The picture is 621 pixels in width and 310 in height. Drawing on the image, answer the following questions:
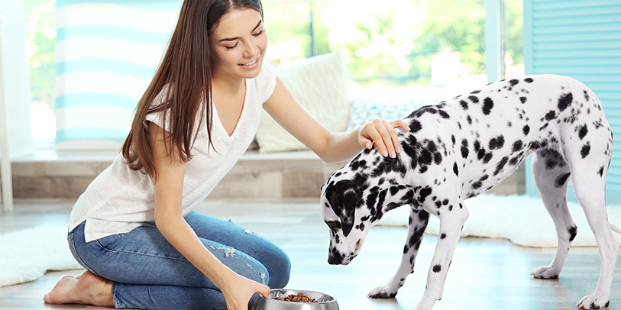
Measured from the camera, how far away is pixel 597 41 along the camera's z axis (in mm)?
3800

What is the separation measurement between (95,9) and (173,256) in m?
3.79

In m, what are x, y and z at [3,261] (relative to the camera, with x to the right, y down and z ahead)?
(-1.31, 0.45, 2.88)

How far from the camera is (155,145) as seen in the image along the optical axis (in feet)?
6.38

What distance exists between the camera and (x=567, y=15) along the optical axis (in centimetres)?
391

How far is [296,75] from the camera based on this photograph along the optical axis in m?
4.87

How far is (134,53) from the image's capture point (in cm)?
534

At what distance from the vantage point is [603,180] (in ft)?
6.81

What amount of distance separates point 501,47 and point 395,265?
2.22m

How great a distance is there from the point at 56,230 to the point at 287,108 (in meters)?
1.81

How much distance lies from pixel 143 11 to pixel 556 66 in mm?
3171

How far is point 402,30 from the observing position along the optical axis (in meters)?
6.00

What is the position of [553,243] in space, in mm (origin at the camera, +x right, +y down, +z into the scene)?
(1066, 390, 2953)

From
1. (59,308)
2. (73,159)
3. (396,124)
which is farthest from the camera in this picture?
(73,159)

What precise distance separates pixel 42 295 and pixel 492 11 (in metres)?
3.19

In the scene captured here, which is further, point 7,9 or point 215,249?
point 7,9

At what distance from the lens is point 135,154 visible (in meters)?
2.04

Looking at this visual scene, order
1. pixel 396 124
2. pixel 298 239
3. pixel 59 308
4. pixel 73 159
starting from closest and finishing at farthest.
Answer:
pixel 396 124, pixel 59 308, pixel 298 239, pixel 73 159

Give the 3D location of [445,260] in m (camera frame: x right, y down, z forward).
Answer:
(0.38, 0.30, 1.90)

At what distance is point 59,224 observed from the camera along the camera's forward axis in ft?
12.6

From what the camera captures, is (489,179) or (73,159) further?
(73,159)

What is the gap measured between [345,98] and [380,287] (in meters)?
2.79

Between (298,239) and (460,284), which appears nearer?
(460,284)
